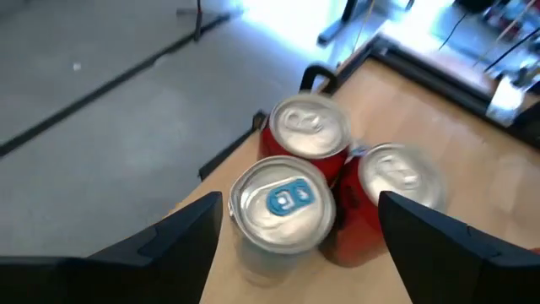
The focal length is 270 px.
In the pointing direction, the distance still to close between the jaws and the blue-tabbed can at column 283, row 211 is 0.02 m.
